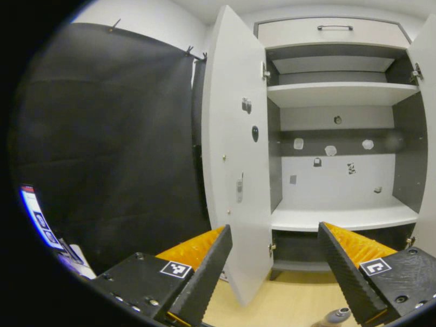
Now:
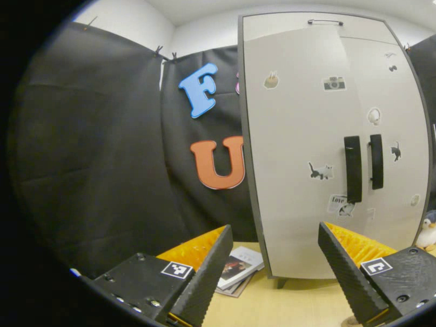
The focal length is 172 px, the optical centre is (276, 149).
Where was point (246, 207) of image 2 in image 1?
hidden
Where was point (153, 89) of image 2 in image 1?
[185, 87]
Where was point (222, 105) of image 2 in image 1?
hidden
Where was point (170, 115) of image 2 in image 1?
[200, 111]
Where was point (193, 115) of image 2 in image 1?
hidden
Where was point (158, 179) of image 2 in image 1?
[184, 168]
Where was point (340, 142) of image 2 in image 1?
moved
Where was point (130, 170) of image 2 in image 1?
[159, 158]
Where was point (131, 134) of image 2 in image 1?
[162, 127]
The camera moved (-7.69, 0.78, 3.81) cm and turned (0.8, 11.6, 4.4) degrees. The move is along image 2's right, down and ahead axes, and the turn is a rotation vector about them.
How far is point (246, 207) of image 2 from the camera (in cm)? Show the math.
Same point in image 1: hidden, so can't triangulate
Estimated depth ≈ 92.1 cm
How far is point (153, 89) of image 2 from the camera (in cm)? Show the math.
Same point in image 1: (185, 87)
Lens distortion: too large to triangulate
Estimated depth ≈ 73.2 cm
